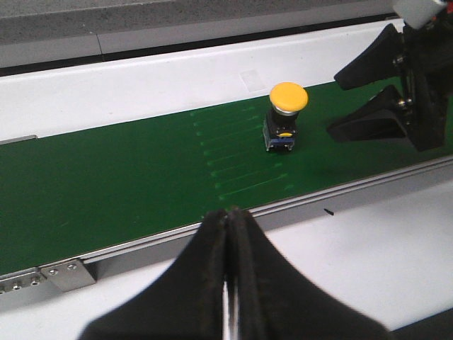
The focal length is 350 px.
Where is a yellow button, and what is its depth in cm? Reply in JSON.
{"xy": [288, 95], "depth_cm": 34.1}
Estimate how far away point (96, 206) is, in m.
0.342
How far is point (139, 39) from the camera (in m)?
0.562
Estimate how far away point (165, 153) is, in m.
0.385
